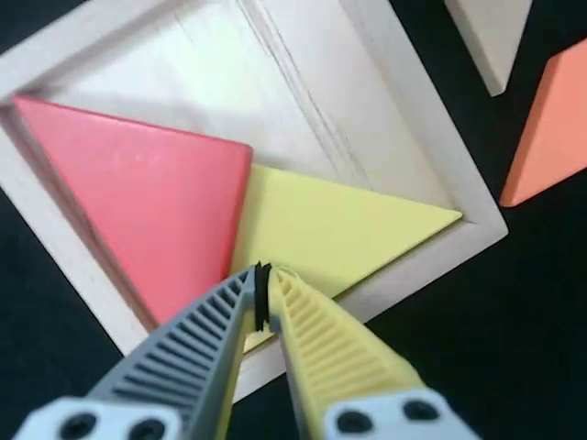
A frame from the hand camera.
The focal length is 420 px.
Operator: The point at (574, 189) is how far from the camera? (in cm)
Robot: 13.9 cm
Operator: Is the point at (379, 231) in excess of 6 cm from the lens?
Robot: yes
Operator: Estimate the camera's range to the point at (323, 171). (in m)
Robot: 0.133 m
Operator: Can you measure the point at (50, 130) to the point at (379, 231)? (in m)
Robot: 0.103 m
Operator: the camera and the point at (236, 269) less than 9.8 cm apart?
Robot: no
